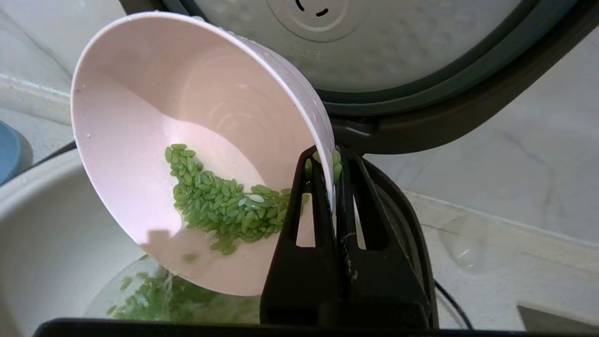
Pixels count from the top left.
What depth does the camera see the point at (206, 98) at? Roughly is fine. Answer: about 17 cm
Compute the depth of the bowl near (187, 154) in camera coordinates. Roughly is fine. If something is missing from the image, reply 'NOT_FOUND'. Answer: about 18 cm
